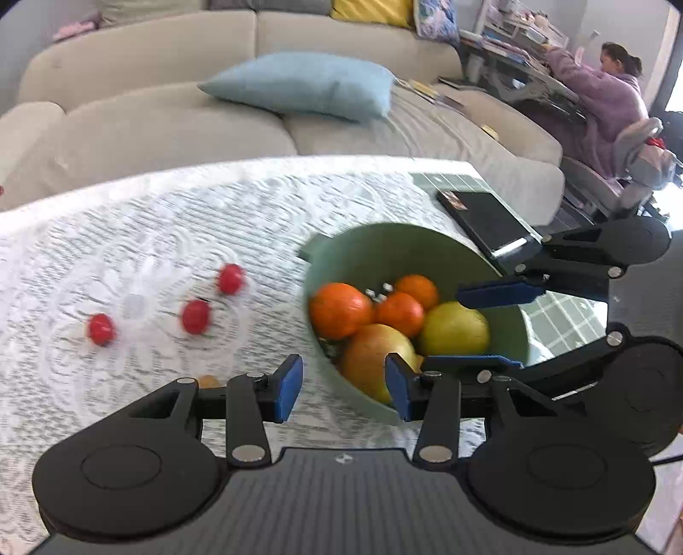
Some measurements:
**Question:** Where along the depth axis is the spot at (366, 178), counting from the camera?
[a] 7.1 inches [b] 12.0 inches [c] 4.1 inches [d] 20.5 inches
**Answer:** d

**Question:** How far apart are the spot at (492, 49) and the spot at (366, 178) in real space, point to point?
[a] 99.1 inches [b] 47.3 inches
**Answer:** b

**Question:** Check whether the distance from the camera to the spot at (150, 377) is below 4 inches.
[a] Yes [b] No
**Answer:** b

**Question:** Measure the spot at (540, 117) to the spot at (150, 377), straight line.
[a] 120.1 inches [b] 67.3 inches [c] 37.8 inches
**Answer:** b

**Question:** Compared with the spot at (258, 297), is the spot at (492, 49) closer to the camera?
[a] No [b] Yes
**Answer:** a

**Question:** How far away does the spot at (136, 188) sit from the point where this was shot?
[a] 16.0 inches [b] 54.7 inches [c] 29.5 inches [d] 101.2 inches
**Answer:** a

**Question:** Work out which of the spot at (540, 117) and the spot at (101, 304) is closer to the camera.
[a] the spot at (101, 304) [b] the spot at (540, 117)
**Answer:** a

